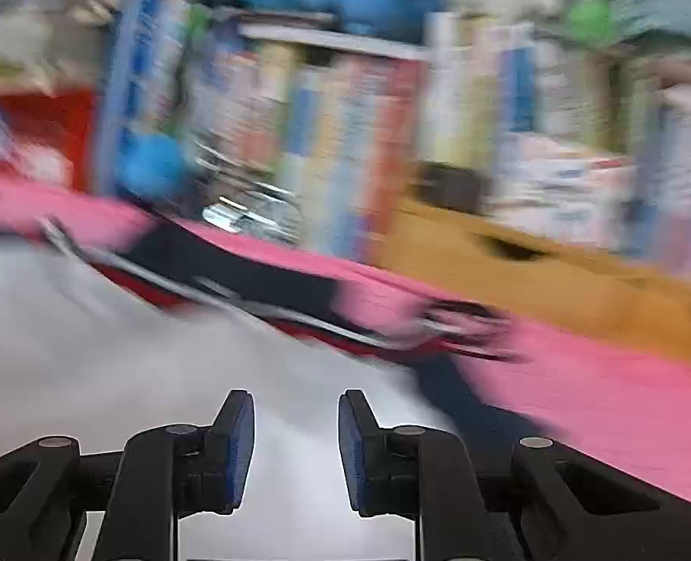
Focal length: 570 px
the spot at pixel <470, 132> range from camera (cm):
59.9
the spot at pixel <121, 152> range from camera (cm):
63.3
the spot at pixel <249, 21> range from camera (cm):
58.8
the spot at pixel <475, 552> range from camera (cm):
6.3
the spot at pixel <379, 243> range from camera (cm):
59.4
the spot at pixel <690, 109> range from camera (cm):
47.9
